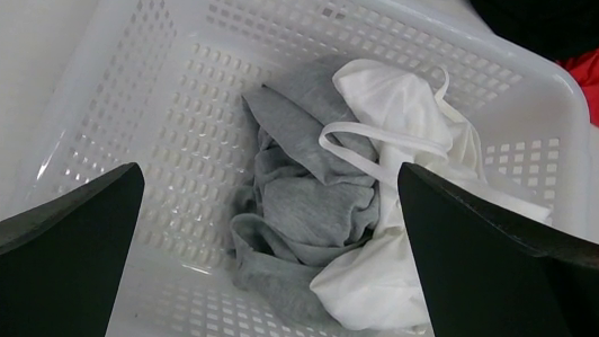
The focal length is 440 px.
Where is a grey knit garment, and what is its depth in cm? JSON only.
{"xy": [307, 210], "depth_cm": 29.0}
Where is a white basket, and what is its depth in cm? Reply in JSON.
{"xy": [212, 9], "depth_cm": 35.5}
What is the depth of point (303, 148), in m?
0.293
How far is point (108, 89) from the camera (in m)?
0.279
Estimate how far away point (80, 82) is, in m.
0.254
